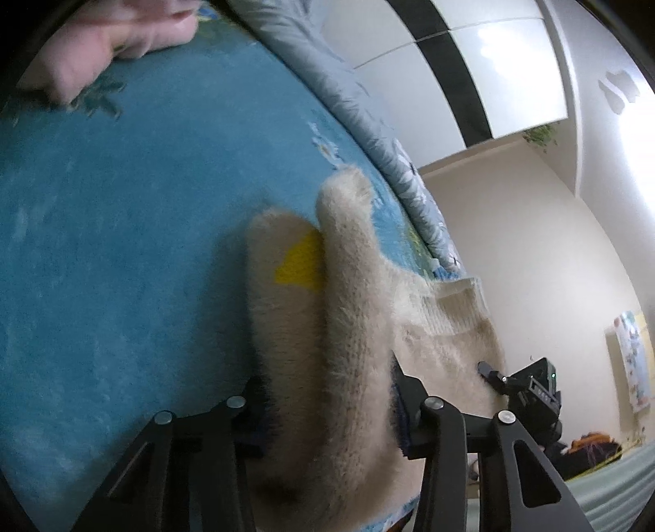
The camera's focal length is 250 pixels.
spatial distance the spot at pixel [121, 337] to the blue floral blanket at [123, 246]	4 centimeters
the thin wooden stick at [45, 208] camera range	not in the image
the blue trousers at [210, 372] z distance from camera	not visible
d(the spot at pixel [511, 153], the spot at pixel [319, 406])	376 centimeters
